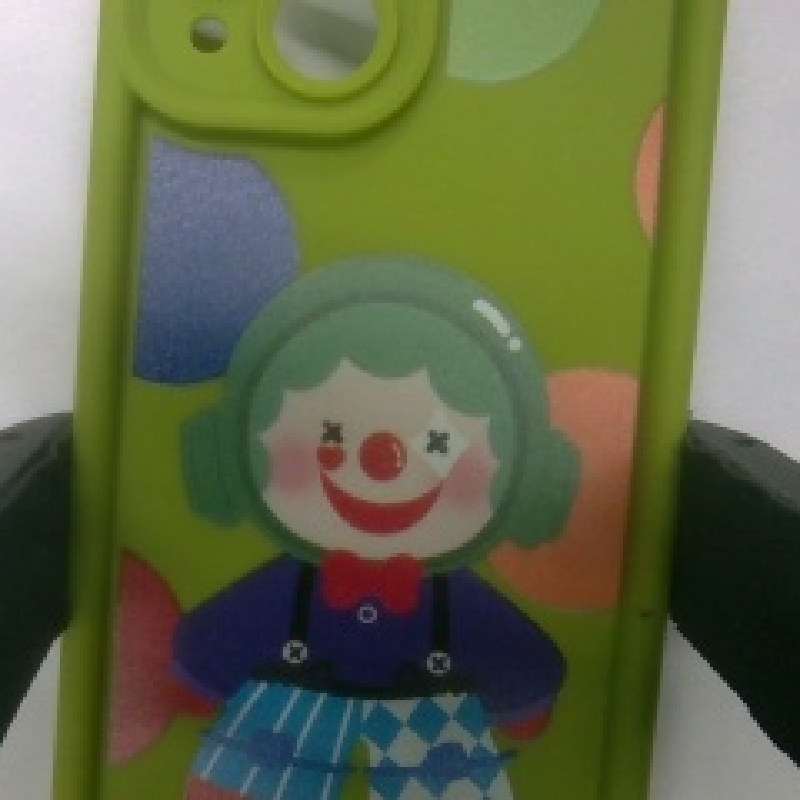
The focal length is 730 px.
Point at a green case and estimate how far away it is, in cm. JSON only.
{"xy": [401, 178], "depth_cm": 8.1}
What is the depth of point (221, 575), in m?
0.084
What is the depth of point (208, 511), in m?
0.083
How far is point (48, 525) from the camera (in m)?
0.077
